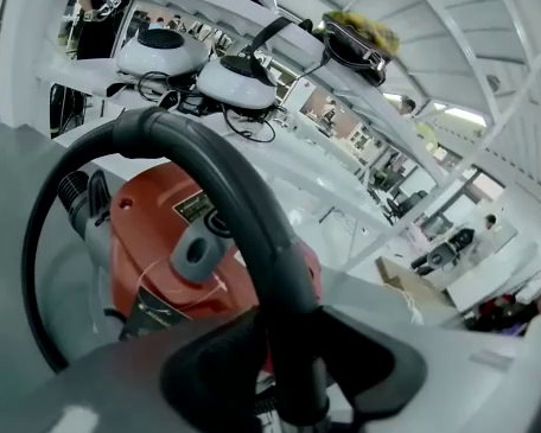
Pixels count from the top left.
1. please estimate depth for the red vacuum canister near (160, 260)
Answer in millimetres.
Approx. 124 millimetres
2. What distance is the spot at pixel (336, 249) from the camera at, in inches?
Approx. 51.9 inches
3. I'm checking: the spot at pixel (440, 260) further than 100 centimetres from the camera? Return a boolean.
True
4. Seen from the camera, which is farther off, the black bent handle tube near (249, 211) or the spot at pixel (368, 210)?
The spot at pixel (368, 210)
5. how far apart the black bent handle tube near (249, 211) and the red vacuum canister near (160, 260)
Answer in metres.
Approx. 0.089 metres
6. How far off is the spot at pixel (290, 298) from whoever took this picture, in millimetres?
Approx. 85 millimetres
